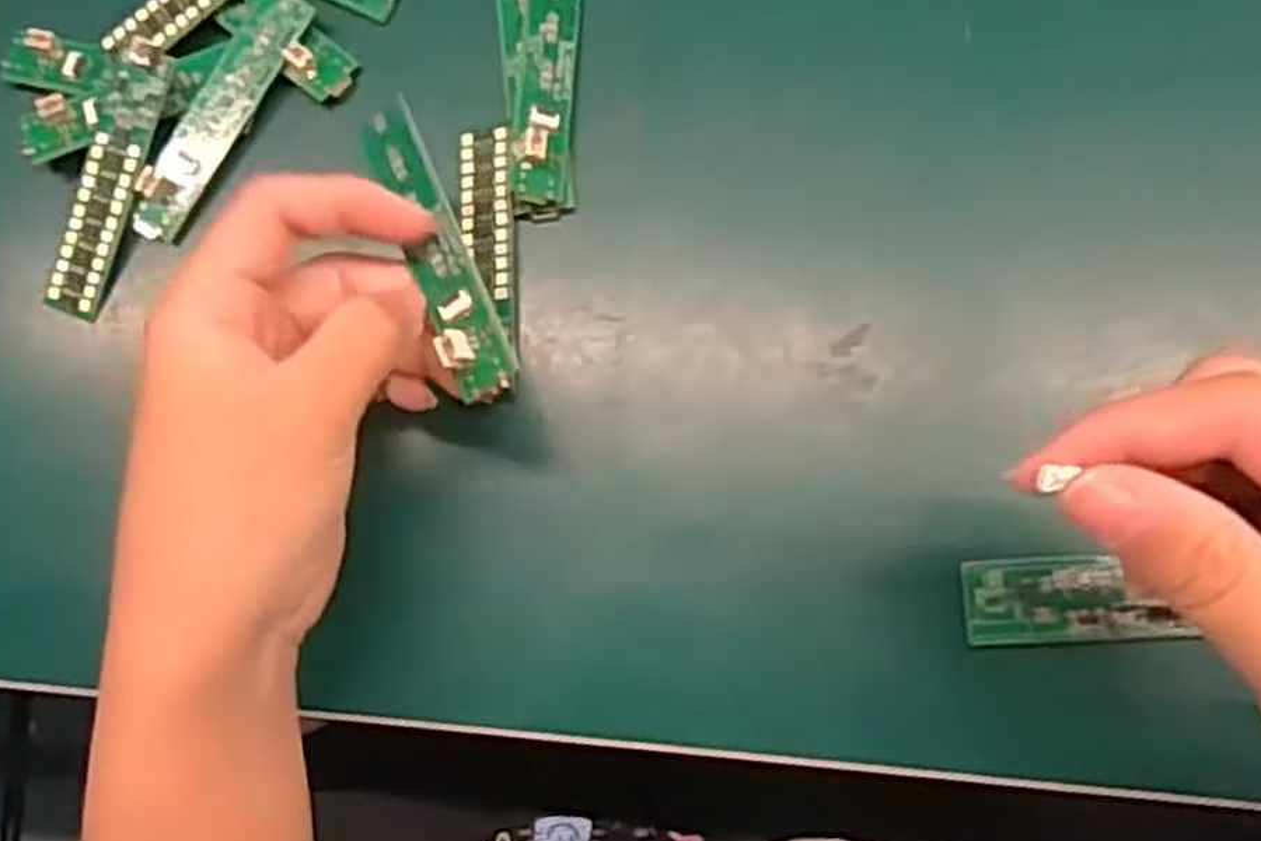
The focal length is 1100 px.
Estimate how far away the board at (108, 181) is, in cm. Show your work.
Endpoints: (148, 48), (66, 312)
True size: about 8.5 cm
Apparent size = sqrt((148 - 66)^2 + (312 - 48)^2) = 276 px
Distance = focal length * true size / apparent size = 1100 * 8.5 / 276 = 33.9 cm
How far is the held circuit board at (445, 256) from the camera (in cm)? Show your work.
Endpoints: (385, 106), (492, 401)
True size: about 8.0 cm
Apparent size = sqrt((492 - 385)^2 + (401 - 106)^2) = 314 px
Distance = focal length * true size / apparent size = 1100 * 8.0 / 314 = 28.0 cm
